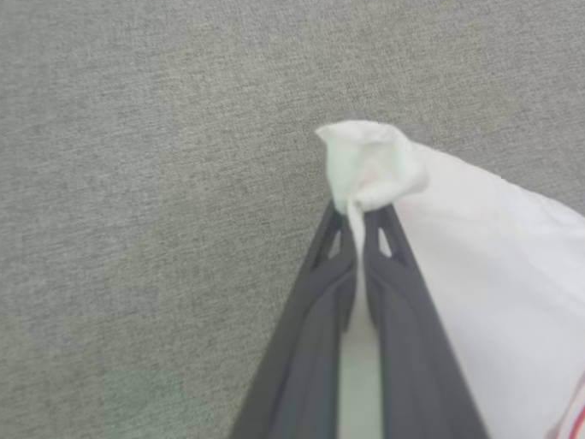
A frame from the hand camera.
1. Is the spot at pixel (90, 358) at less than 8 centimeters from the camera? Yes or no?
no
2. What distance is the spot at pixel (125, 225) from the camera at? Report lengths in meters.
0.171 meters
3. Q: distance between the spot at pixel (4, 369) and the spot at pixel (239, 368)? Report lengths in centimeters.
7.7 centimeters
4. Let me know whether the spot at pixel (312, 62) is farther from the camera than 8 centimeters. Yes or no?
yes
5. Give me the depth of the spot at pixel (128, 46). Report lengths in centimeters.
19.2 centimeters
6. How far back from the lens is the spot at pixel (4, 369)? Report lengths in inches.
6.4 inches
